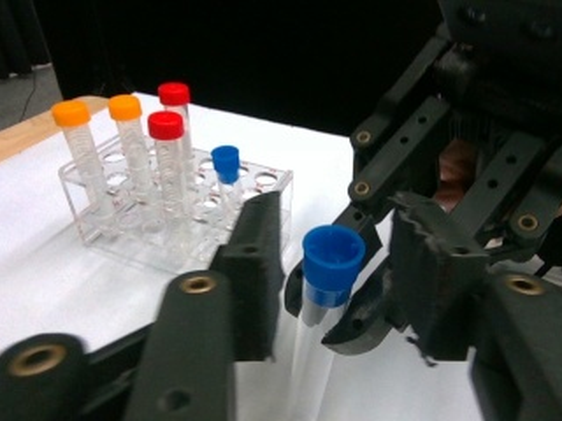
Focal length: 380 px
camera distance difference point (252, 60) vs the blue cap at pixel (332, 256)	36.7 inches
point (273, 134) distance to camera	19.5 inches
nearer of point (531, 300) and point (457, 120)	Point (531, 300)
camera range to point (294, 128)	20.0 inches
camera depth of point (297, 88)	39.5 inches
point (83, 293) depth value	11.3 inches
